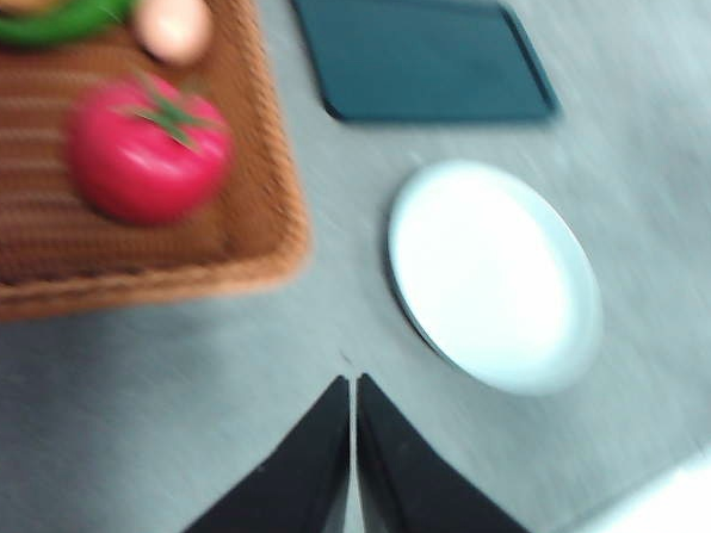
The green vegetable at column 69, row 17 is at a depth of 33.3 centimeters.
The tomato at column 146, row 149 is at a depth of 26.6 centimeters.
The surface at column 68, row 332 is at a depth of 29.3 centimeters.
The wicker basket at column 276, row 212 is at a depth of 31.1 centimeters.
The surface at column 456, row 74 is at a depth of 51.8 centimeters.
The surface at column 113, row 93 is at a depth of 27.4 centimeters.
